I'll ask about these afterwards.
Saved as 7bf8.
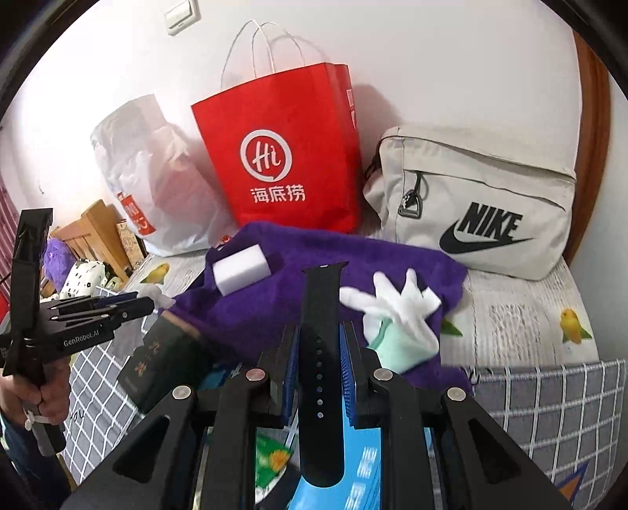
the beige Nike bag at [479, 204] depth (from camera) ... 24.9 cm
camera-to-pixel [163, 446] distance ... 4.1 cm
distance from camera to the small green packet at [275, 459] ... 17.3 cm
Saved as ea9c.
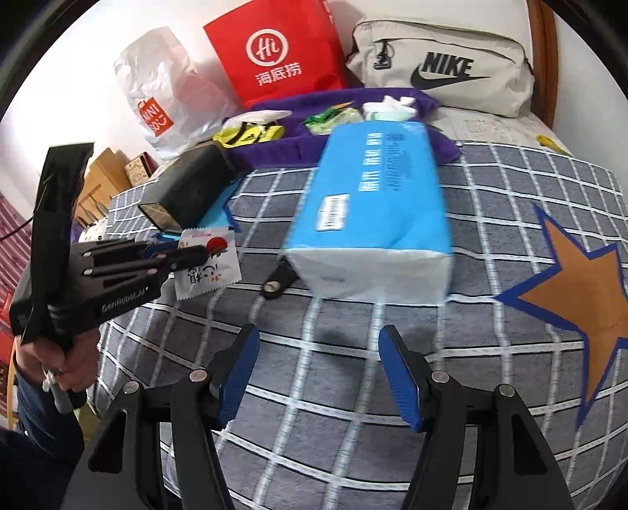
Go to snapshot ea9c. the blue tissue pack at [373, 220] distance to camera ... 12.0 cm
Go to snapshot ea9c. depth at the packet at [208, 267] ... 19.8 cm
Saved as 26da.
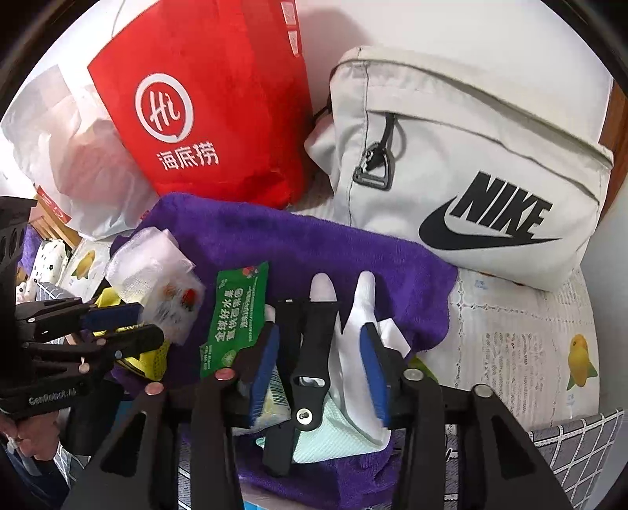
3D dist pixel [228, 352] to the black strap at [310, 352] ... 5.5 cm
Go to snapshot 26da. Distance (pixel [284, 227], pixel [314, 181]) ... 10.0 cm
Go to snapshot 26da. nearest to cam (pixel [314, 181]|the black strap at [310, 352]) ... the black strap at [310, 352]
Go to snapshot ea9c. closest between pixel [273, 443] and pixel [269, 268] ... pixel [273, 443]
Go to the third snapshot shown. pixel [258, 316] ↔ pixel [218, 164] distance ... 16.3 cm
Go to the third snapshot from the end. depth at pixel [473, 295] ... 27.0 cm
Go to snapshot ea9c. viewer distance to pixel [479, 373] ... 10.0 cm
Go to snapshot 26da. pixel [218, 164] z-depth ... 22.1 cm
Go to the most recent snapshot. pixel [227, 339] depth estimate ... 15.7 cm
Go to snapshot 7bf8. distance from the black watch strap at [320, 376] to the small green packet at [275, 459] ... 15.5 cm
